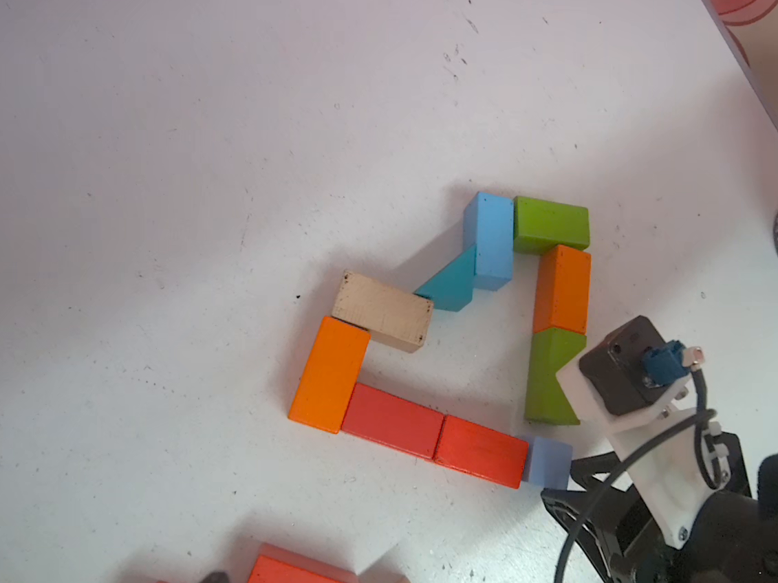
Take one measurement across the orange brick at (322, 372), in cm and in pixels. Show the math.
True span ≈ 3.1 cm
Edge pixels: (304, 366), (356, 384)
Apparent span = √((356 - 304)² + (384 - 366)²) = 55 px
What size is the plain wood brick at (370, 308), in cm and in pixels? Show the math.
True span ≈ 5.9 cm
Edge pixels: (336, 295), (428, 330)
Apparent span = √((428 - 336)² + (330 - 295)²) = 98 px
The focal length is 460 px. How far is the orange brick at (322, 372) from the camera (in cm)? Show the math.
Distance = focal length · true span / apparent span = 460 · 3.1 / 55 = 25.9 cm
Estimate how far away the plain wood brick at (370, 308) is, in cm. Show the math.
Distance = focal length · true span / apparent span = 460 · 5.9 / 98 = 27.7 cm
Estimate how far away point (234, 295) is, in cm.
28.4
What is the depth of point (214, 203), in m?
0.289
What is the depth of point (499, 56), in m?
0.384
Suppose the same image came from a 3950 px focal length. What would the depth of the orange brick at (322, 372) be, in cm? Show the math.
Distance = focal length · true span / apparent span = 3950 · 3.1 / 55 = 222.6 cm
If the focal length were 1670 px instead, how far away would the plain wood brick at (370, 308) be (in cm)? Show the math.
Distance = focal length · true span / apparent span = 1670 · 5.9 / 98 = 100.5 cm
